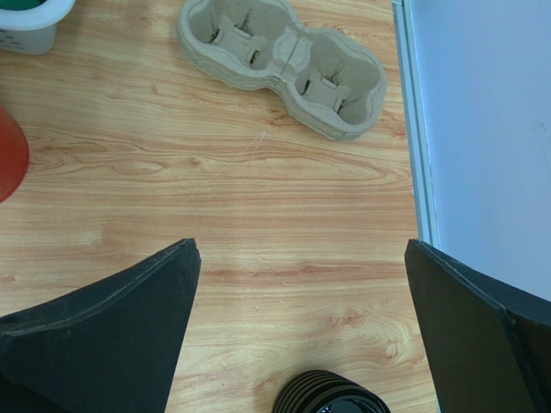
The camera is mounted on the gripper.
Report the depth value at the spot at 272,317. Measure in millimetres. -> 383
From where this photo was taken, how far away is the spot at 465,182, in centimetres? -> 46.2
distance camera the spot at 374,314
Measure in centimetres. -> 41.3
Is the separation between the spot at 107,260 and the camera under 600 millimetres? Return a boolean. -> True
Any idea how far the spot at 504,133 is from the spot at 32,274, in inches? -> 19.2
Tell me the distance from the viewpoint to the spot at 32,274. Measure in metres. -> 0.334
